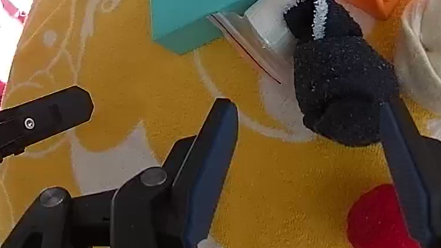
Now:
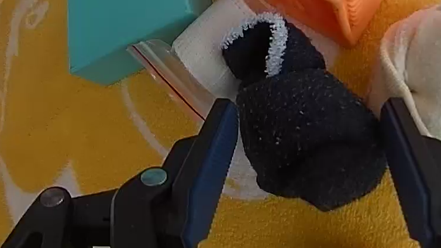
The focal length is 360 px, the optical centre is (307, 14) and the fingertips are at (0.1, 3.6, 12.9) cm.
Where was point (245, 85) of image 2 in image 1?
[299, 43]
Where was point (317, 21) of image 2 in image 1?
out of view
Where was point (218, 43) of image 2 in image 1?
[280, 11]
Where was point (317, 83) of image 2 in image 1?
[349, 48]
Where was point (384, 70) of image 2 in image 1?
[405, 34]
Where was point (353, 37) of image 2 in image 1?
[386, 10]
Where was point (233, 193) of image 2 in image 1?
[286, 137]
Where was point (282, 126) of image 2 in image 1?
[317, 77]
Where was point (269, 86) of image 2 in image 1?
[314, 47]
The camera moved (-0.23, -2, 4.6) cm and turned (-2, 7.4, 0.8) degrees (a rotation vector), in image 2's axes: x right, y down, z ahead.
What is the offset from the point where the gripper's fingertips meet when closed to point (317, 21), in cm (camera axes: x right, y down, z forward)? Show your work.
Match in image 1: out of view, so can't triangulate
Depth ≈ 15.3 cm
Right of the camera = (x - centre x) · depth / focal length = (317 - 307) · 15.3 / 360 = 0.4 cm
Down from the camera = (y - centre y) · depth / focal length = (21 - 14) · 15.3 / 360 = 0.3 cm
Offset = (right, down, depth) - fingertips = (0.4, 0.3, 15.3) - (0.1, 3.6, 12.9) = (0.3, -3.3, 2.4) cm
Between the fingers? no
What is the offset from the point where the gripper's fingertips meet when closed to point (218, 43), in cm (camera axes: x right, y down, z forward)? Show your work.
Match in image 1: (280, 11)
Lens distortion: small
Without the rotation = (280, 11) rotated by (2, -7.4, -0.8) degrees = (232, -1)
Shift in y = -1 - 43 = -44 px
Pixels from centre = -1 - 14 = -15 px
Depth = (focal length · move down - pixels from centre · move ahead) / shift = (360 · (-2) - (-15) · 4.6) / (-44) = (-720 - (-69)) / (-44) = -651 / (-44) = 14.8 cm
Right of the camera = (x - centre x) · depth / focal length = (218 - 307) · 14.8 / 360 = -3.7 cm
Down from the camera = (y - centre y) · depth / focal length = (43 - 14) · 14.8 / 360 = 1.2 cm
Offset = (right, down, depth) - fingertips = (-3.7, 1.2, 14.8) - (0.1, 3.6, 12.9) = (-3.8, -2.4, 1.9) cm
Between the fingers? no
